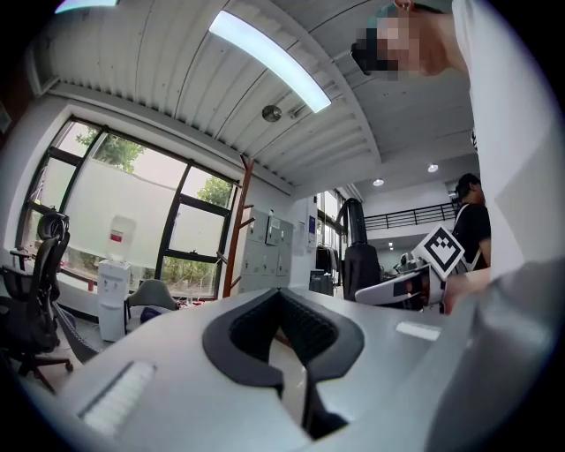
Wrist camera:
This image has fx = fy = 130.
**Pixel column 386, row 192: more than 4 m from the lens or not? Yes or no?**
yes

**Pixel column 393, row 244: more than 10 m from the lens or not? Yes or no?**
no

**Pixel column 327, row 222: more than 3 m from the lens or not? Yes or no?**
yes

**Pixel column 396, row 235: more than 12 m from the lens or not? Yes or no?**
no

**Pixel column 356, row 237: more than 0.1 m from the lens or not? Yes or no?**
yes

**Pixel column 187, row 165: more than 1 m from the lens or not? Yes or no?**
yes

